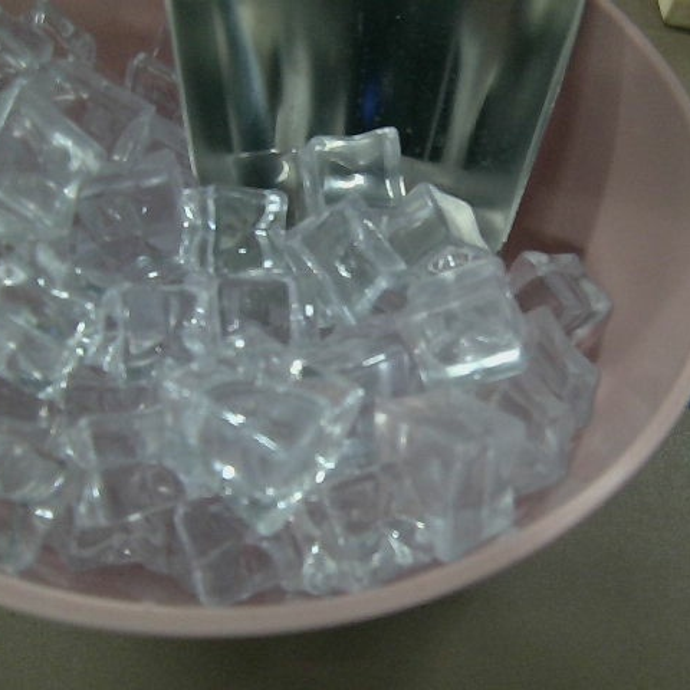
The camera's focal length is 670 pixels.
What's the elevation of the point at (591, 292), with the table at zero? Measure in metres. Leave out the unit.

0.058

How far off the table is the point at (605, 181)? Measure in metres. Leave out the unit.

0.068

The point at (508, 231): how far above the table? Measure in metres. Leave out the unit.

0.047

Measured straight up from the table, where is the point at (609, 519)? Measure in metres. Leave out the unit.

0.000

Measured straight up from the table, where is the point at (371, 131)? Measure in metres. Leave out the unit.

0.057

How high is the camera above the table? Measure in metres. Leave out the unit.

0.199

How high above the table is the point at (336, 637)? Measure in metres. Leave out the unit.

0.000

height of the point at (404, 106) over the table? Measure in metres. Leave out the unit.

0.063

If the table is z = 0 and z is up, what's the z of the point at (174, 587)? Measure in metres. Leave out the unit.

0.062

